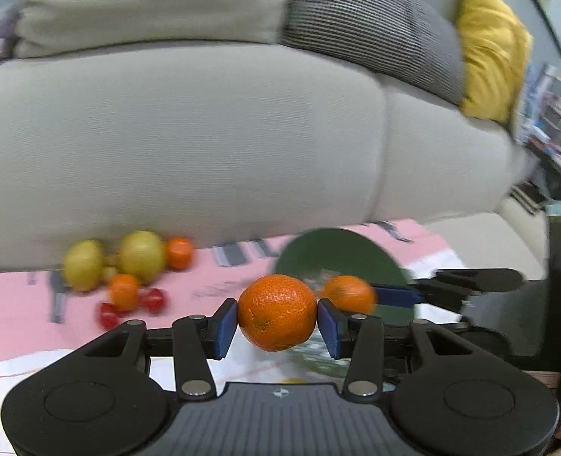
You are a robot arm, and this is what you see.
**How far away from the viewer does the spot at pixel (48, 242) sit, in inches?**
Depth: 11.3 inches.

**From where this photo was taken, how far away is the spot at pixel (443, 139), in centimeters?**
Estimated at 54.2 centimeters.

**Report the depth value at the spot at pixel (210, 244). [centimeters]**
Looks like 40.9 centimeters.

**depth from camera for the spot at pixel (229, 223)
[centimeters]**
Maybe 40.8 centimeters.

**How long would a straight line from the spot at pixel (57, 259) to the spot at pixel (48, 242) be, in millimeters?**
The distance is about 30 millimeters.

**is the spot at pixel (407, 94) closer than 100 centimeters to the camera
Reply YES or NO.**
YES

